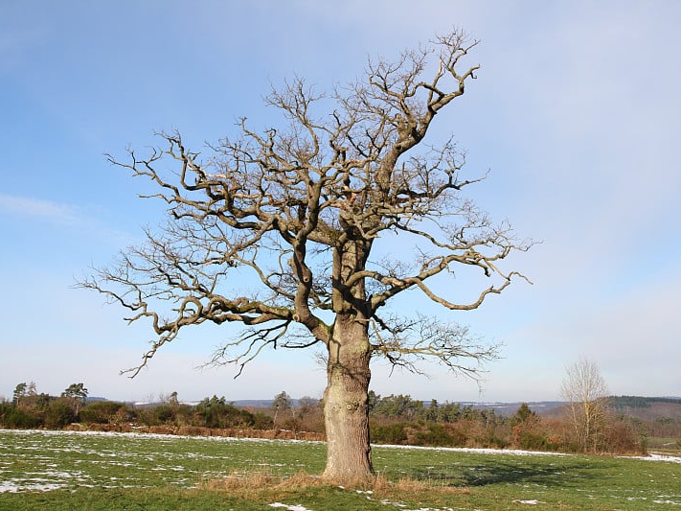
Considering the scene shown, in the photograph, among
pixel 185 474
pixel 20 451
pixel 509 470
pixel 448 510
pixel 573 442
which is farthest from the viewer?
pixel 573 442

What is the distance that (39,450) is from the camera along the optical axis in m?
20.6

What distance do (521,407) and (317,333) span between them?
143ft

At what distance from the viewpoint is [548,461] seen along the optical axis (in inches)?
1222

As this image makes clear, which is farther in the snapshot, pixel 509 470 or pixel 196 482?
pixel 509 470

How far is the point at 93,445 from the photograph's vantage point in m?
24.7

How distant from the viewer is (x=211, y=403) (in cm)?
4908

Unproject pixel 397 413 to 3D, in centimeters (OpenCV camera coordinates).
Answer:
(750, 2059, 7521)

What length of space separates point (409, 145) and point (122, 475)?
11.0 metres

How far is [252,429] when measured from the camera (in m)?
42.7

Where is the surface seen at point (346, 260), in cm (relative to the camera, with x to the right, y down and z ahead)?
(14, 11, 1374)

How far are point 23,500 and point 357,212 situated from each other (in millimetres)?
8207

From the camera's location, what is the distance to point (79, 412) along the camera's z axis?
3909cm

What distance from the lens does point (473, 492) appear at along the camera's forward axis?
45.6 feet

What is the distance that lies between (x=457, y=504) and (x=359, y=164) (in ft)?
23.4

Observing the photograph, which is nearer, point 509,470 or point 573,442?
point 509,470

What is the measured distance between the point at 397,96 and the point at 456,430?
36625mm

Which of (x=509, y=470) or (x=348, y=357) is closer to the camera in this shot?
(x=348, y=357)

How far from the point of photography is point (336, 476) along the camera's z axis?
1230 cm

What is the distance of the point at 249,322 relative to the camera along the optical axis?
13.2 metres

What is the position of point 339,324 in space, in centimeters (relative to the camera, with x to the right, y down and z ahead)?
(-2, 158, 1331)

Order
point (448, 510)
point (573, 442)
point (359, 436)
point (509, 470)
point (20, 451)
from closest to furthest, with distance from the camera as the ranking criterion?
point (448, 510), point (359, 436), point (20, 451), point (509, 470), point (573, 442)

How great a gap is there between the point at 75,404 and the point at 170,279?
1243 inches
